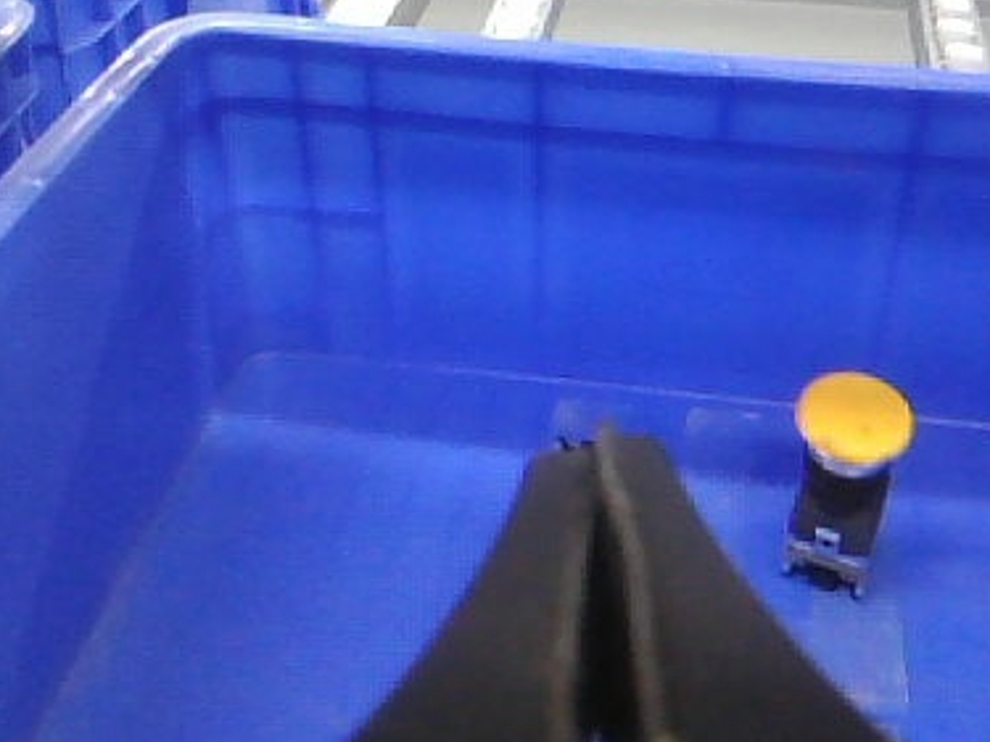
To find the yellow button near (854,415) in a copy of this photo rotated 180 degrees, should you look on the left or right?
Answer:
left
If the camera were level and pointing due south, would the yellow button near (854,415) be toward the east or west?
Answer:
west
